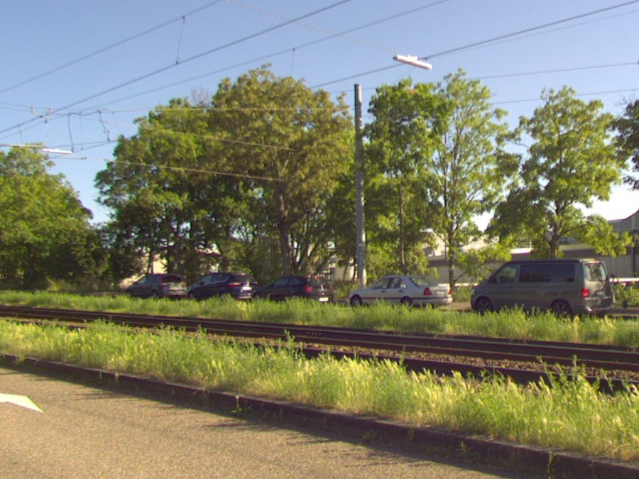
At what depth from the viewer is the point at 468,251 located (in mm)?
37903

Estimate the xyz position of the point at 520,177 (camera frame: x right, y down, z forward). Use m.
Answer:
(10.37, -3.12, 35.69)

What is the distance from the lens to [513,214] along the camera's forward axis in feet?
104

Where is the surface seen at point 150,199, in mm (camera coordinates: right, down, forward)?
(-10610, -2447, 47206)

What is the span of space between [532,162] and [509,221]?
4.57 metres

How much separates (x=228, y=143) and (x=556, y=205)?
56.2ft

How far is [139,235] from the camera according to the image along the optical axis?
191 feet

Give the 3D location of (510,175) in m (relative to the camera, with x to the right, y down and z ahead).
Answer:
(9.69, -3.16, 35.02)

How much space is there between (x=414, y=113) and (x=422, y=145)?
2.75m

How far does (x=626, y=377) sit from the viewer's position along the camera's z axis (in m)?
8.84

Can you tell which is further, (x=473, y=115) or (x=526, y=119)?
(x=473, y=115)

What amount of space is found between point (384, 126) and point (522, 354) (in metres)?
23.6

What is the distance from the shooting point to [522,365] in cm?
1006

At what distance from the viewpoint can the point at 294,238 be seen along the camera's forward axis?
165 ft

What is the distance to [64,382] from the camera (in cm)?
1012

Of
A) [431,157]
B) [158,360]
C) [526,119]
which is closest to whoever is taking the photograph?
[158,360]

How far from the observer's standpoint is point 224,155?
41952mm

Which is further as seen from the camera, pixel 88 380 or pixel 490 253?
pixel 490 253

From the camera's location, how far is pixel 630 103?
80.9ft

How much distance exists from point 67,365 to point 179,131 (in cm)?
4078

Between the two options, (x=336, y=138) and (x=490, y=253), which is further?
(x=336, y=138)

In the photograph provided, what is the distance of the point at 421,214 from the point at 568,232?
9.56 metres

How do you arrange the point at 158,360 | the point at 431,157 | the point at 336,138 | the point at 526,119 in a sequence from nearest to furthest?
1. the point at 158,360
2. the point at 526,119
3. the point at 431,157
4. the point at 336,138
